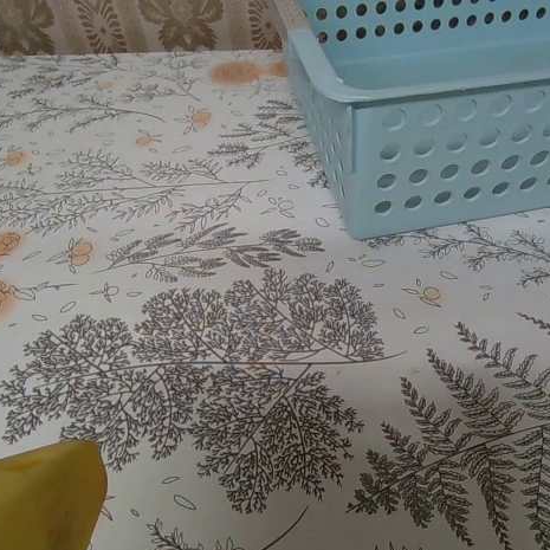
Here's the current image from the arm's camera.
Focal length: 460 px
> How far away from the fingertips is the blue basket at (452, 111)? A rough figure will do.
14cm
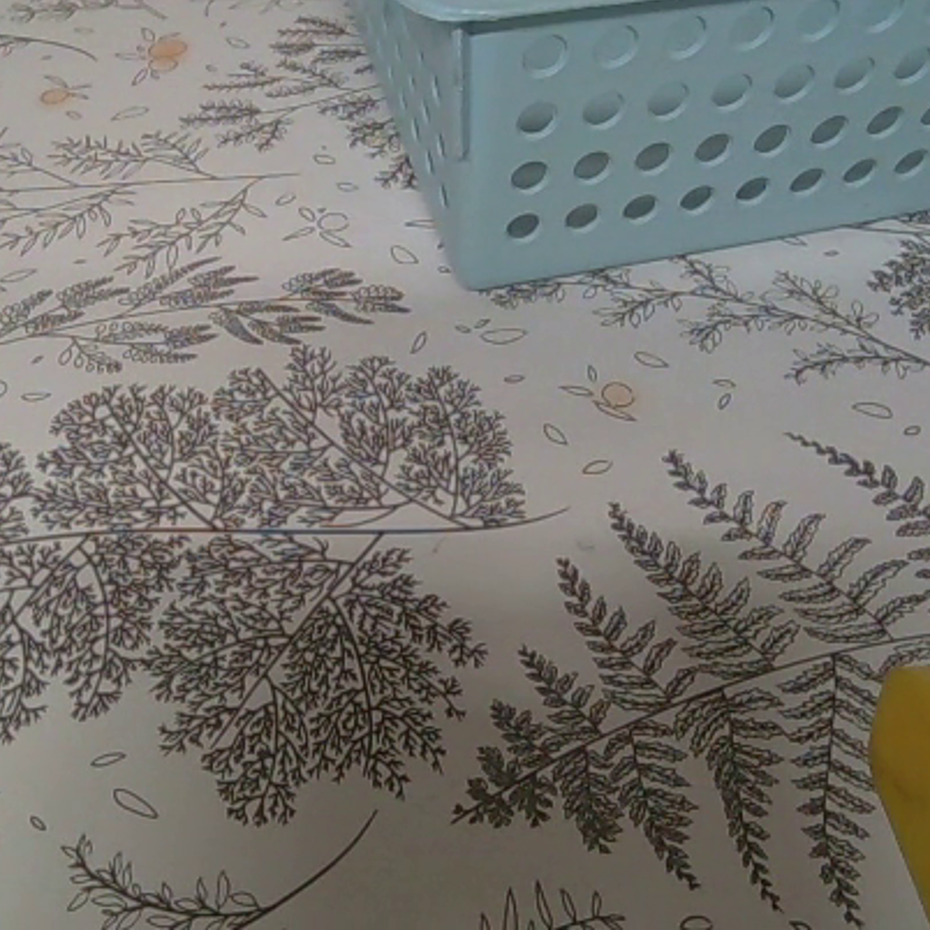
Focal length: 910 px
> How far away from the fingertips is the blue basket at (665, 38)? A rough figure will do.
14cm
